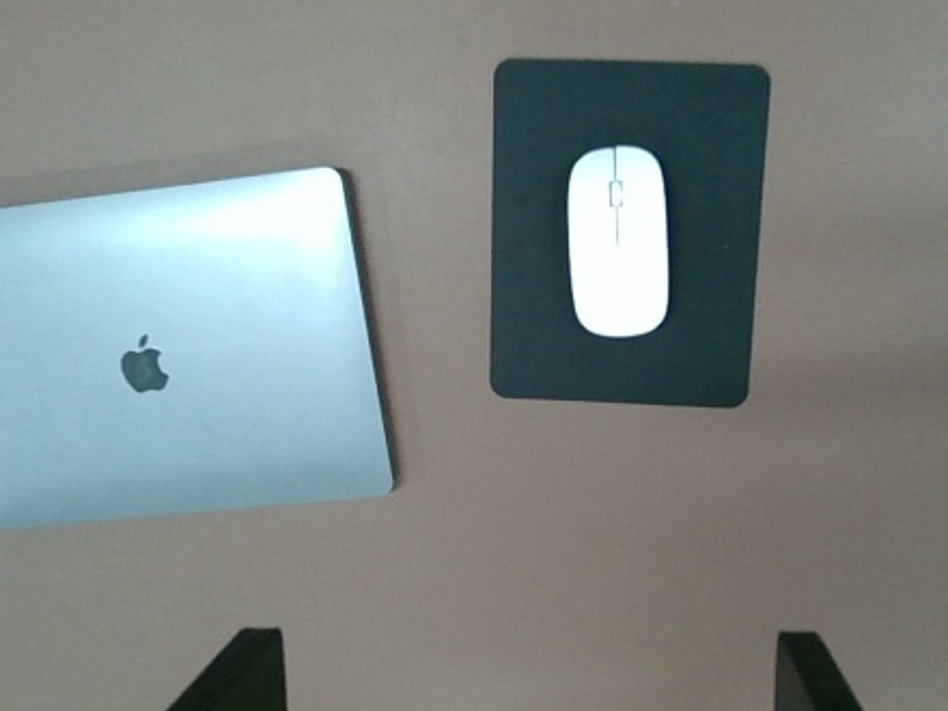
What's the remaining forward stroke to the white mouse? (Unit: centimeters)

In the pointing direction, the distance still to close between the jaws and the white mouse is 33.4 cm.

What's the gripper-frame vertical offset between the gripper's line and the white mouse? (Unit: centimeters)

The up/down offset of the white mouse from the tool axis, in the gripper's own frame, is 12.6 cm up.

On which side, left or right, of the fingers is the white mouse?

To grasp the white mouse, the jaws have to slide right.

